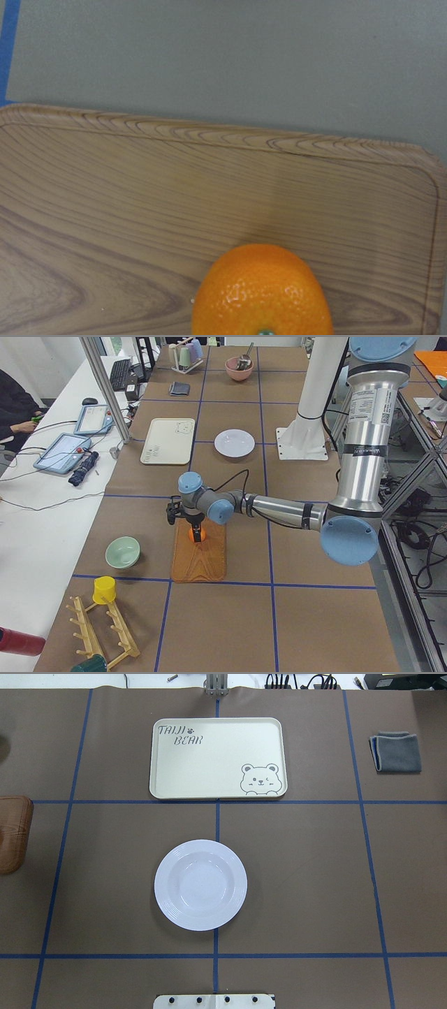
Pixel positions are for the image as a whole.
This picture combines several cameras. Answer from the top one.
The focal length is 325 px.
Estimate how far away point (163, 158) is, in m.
0.20
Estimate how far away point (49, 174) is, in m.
0.20
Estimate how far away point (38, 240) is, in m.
0.20
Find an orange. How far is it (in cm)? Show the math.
Position in the image: (262, 293)
Edges: (198, 289), (321, 289)
Apparent size = 321 - 198 = 123 px
True size ≈ 6.2 cm
Distance = focal length * true size / apparent size = 325 * 6.2 / 123 = 16.4 cm
